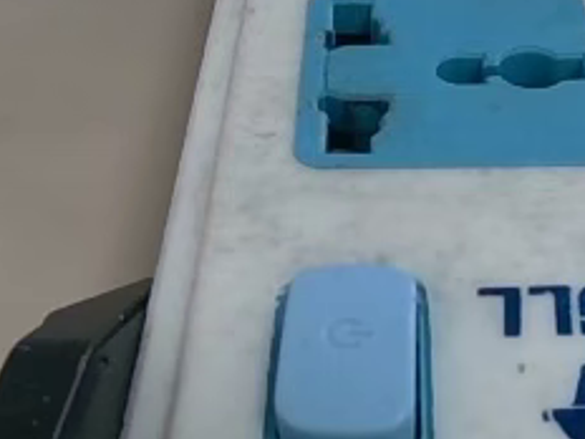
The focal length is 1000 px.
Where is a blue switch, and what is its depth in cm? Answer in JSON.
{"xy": [351, 324], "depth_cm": 7.8}
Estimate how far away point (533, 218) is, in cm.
9.1
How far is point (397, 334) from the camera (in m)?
0.08
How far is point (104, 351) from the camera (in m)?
0.08
